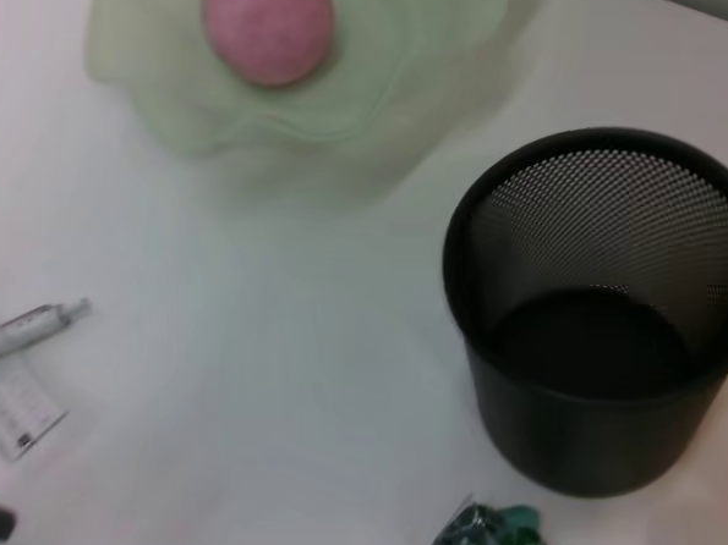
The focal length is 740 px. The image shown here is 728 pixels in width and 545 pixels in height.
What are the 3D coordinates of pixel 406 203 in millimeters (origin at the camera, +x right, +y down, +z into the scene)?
(20, -32, 340)

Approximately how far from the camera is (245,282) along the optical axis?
337 millimetres

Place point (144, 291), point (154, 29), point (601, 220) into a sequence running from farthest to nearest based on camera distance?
point (154, 29) > point (144, 291) > point (601, 220)

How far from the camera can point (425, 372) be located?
29.7 centimetres

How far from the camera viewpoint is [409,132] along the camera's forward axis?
0.360 meters

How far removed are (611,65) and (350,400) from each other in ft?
0.660

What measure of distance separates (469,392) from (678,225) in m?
0.103

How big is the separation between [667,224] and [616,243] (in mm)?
27

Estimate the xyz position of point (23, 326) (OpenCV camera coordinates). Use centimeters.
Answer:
(-15.6, 2.5, 34.3)

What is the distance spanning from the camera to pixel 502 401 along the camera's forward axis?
208 mm

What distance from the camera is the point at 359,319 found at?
1.035 feet

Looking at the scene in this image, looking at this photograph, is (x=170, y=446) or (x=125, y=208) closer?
(x=170, y=446)

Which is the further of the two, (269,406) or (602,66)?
(602,66)

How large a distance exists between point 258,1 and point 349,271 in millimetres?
137

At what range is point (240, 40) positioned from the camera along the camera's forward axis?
0.360 meters

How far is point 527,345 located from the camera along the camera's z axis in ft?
0.949

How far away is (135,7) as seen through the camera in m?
0.388

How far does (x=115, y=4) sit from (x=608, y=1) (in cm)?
25.0

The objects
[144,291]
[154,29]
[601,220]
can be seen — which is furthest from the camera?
[154,29]

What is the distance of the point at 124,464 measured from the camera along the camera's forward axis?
305mm

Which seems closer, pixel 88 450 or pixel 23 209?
pixel 88 450

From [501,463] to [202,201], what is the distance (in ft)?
0.629

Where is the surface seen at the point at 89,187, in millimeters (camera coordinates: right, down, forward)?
(-142, -44, 387)
